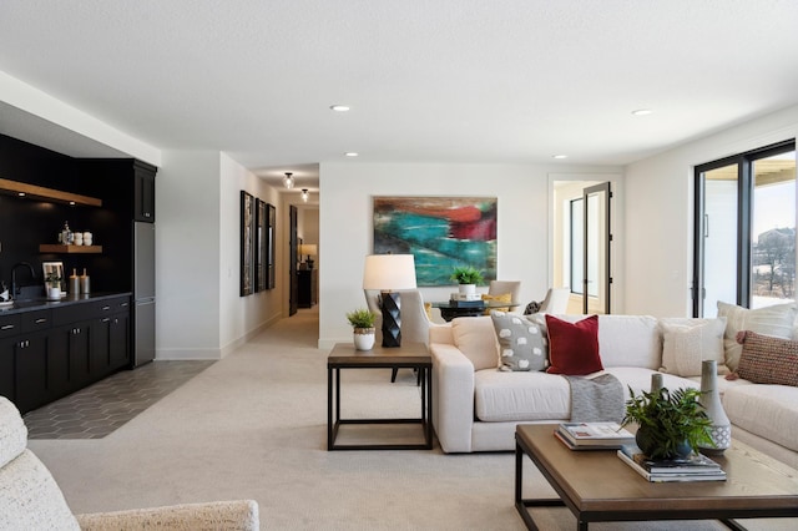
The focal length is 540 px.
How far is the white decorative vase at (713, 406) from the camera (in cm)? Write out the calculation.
Endpoints: (714, 360), (715, 453)
Physical span ≈ 39.8 cm
Apparent span = √((715 − 714)² + (453 − 360)²) = 93 px
Depth = focal length × physical span / apparent span = 540 × 39.8 / 93 = 231.1 cm
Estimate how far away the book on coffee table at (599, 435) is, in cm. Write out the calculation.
Endpoints: (556, 436), (634, 435)
Physical span ≈ 34.6 cm
Apparent span = √((634 − 556)² + (436 − 435)²) = 78 px
Depth = focal length × physical span / apparent span = 540 × 34.6 / 78 = 239.5 cm
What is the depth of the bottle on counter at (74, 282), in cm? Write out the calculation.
Endpoints: (74, 268), (74, 297)
Physical span ≈ 31.0 cm
Apparent span = 297 − 268 = 29 px
Depth = focal length × physical span / apparent span = 540 × 31.0 / 29 = 577.2 cm
